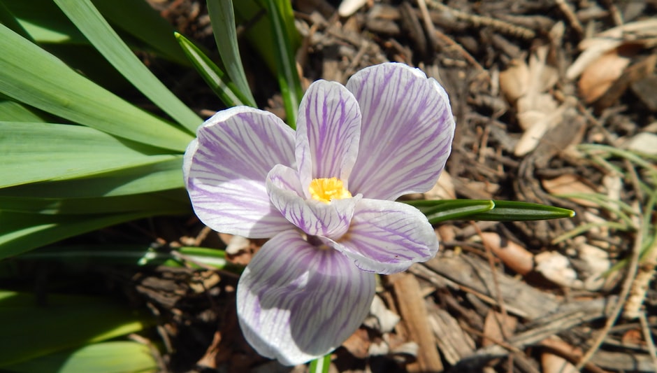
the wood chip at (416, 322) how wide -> 0.7 cm
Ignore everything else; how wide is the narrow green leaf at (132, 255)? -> 0.6 cm
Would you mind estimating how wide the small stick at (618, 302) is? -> 0.3 cm
